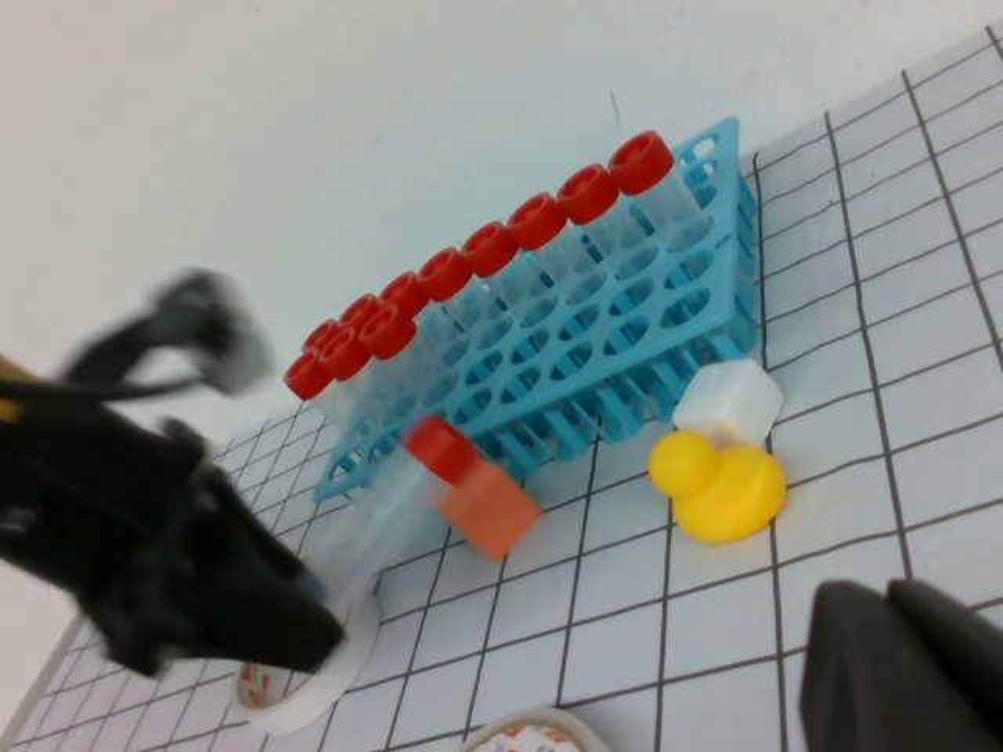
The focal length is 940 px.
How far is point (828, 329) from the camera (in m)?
0.429
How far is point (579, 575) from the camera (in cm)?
41.2
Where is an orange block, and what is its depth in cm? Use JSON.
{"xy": [486, 509], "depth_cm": 44.6}
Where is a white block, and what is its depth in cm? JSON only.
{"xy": [724, 401], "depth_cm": 39.2}
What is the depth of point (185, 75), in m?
0.648
